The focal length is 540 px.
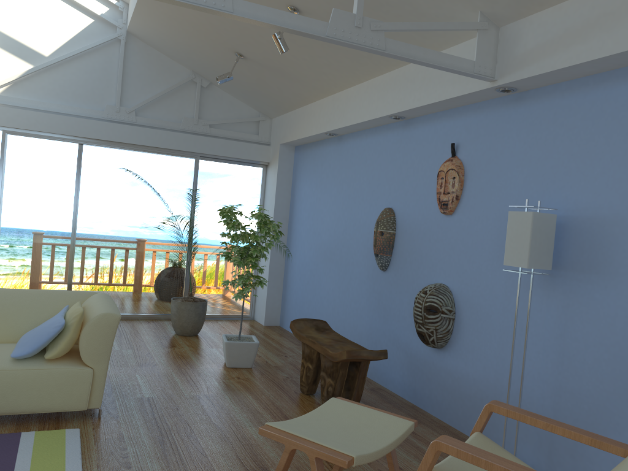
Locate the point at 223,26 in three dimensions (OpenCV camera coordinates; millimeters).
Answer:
(-812, -1881, 4885)

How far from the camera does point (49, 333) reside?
10.4 feet

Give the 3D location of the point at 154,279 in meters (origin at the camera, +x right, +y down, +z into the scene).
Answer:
(-1.87, 0.51, 6.38)

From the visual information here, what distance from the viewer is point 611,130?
9.03 ft

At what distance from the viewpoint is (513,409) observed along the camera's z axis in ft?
7.34

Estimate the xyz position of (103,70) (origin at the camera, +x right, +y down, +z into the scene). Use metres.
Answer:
(-2.34, -1.84, 6.05)

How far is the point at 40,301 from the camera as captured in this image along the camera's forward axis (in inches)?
146

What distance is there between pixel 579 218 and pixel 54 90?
5354 mm

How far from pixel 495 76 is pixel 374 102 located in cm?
143

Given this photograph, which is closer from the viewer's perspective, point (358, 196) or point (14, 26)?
point (358, 196)

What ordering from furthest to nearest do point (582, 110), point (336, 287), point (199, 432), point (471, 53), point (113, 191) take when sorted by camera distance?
point (113, 191)
point (336, 287)
point (471, 53)
point (199, 432)
point (582, 110)

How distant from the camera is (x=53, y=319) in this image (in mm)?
3336

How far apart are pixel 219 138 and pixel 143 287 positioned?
77.7 inches

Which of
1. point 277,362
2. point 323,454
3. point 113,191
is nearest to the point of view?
point 323,454

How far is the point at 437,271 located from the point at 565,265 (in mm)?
1103

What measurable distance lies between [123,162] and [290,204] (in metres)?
1.98

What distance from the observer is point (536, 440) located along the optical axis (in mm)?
3039

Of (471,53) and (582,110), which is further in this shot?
(471,53)

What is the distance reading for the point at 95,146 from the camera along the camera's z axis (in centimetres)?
603

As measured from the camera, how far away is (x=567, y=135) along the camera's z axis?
299cm

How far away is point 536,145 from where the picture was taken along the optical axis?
3190 mm

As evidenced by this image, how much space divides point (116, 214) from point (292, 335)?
2.42 metres

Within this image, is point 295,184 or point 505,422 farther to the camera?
point 295,184
